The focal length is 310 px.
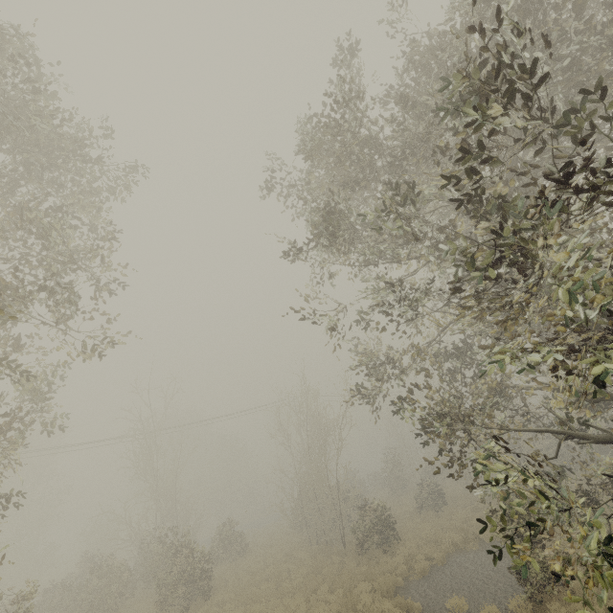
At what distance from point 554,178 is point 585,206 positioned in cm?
55

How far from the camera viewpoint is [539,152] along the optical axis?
12.4 ft

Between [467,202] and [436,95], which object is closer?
[467,202]

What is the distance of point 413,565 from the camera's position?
1393 centimetres

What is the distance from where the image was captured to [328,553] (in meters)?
18.4

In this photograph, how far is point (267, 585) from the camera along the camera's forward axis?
1509 centimetres

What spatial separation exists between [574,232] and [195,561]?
72.8ft

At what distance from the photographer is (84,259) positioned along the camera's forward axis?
22.8ft

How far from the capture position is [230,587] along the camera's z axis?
16.0 m

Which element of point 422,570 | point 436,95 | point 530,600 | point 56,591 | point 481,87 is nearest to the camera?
point 481,87

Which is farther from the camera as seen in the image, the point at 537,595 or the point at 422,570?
the point at 422,570

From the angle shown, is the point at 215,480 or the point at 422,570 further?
the point at 215,480

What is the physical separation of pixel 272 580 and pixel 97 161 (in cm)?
2063

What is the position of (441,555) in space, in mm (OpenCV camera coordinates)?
(6068, 11207, 13820)

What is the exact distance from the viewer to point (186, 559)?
52.7 ft

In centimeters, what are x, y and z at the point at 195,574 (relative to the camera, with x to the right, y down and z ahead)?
(-571, 1382, 1582)

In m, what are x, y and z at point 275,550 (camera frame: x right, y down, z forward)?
(-2.16, 16.90, 21.25)

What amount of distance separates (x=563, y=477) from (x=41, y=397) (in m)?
16.4

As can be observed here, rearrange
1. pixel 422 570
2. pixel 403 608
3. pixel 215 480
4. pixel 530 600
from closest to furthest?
1. pixel 530 600
2. pixel 403 608
3. pixel 422 570
4. pixel 215 480

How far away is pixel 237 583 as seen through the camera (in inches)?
638

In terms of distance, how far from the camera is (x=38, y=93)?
6680mm

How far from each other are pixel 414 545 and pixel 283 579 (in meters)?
6.97
